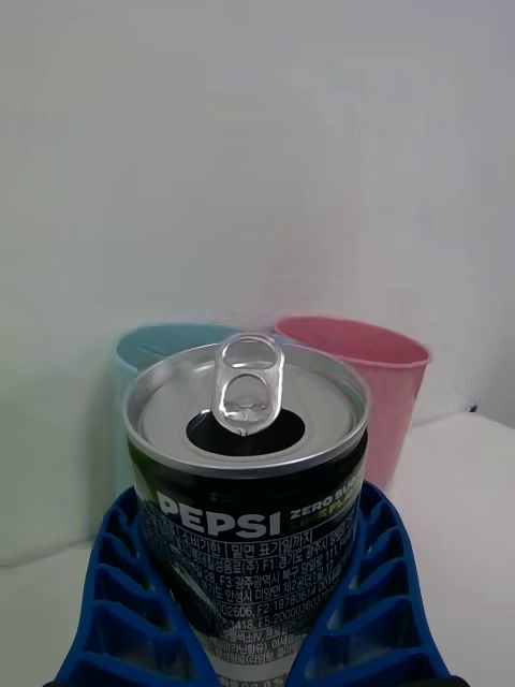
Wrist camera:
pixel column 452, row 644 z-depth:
37.0 centimetres
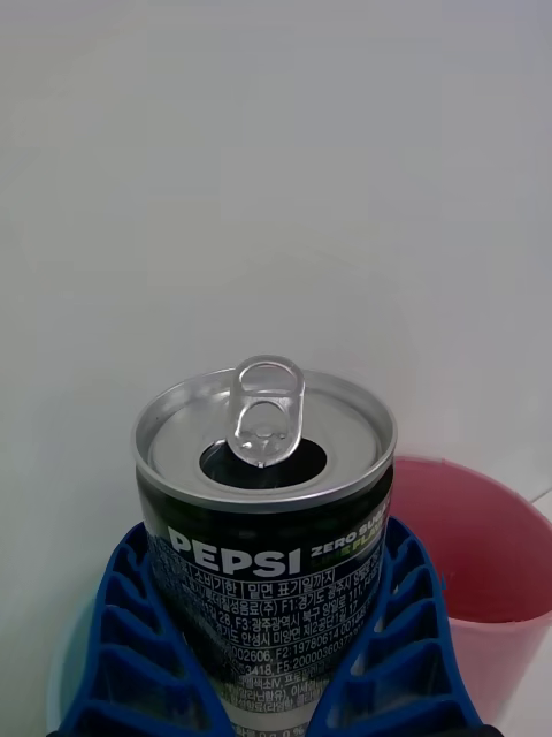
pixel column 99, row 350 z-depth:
20.4 centimetres
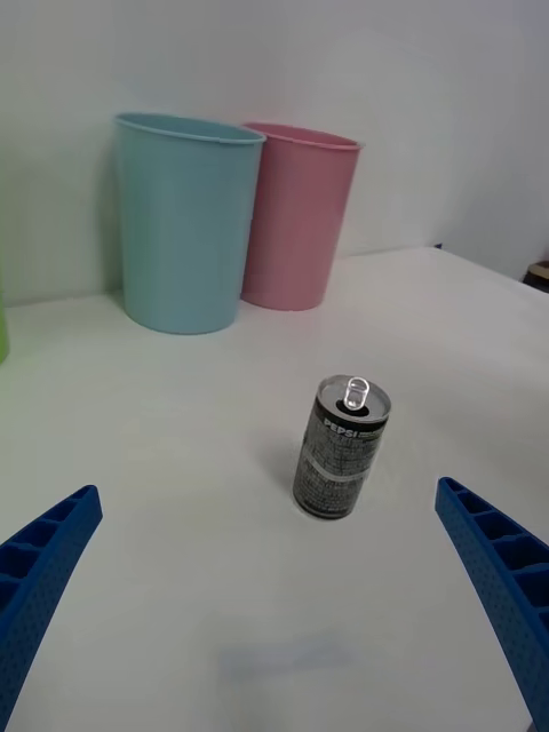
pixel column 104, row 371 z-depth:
47.3 centimetres
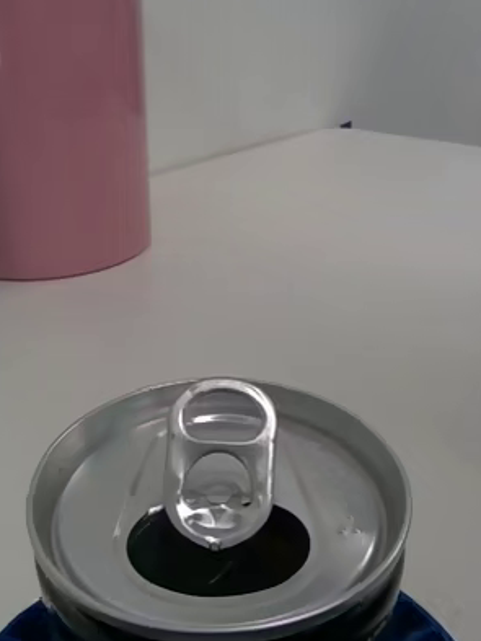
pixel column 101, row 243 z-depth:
42.9 centimetres
